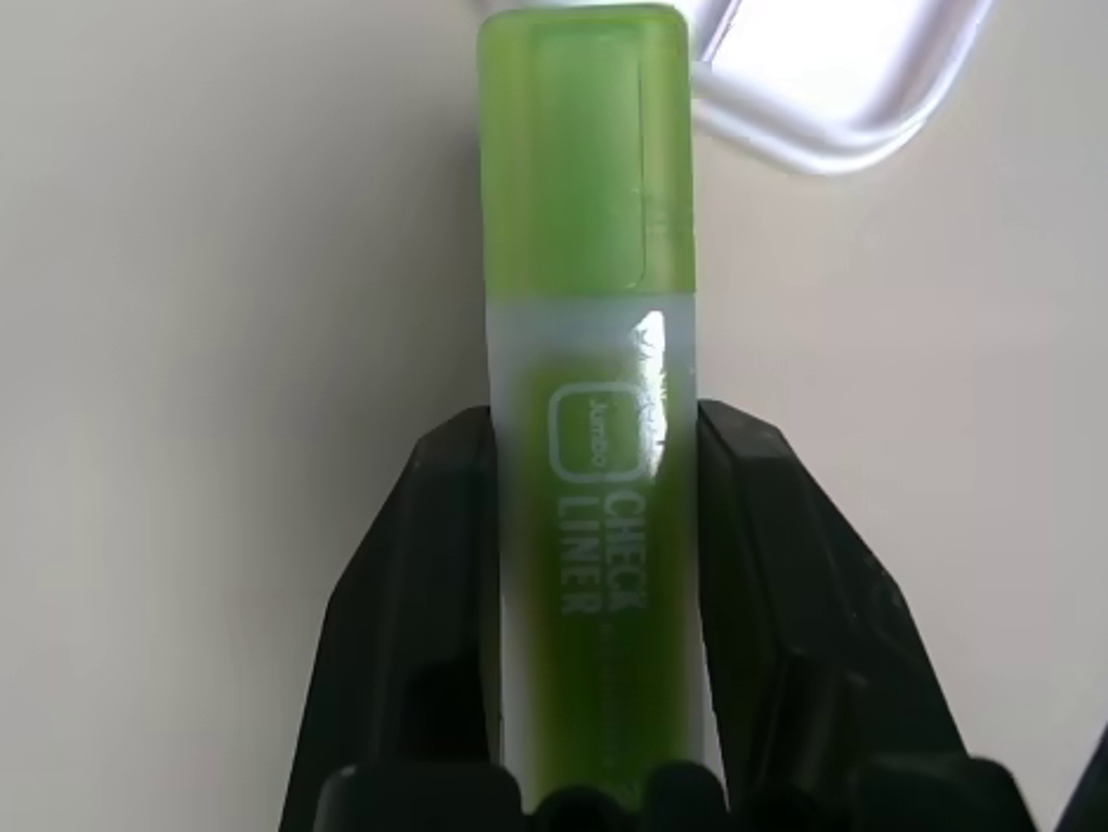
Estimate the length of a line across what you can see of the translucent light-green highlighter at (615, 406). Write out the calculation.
Actual span ≈ 2.4 cm
Edges: (494, 410), (697, 404)
Span in the image = sqrt((697 - 494)^2 + (410 - 404)^2) = 203 px
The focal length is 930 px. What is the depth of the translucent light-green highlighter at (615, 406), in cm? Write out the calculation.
Depth = focal length * actual span / span in the image = 930 * 2.4 / 203 = 11.0 cm
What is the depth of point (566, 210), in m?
0.107
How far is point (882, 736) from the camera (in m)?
0.070
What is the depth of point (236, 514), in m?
0.178
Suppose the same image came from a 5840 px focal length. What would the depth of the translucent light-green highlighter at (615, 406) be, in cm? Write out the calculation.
Depth = focal length * actual span / span in the image = 5840 * 2.4 / 203 = 69.0 cm
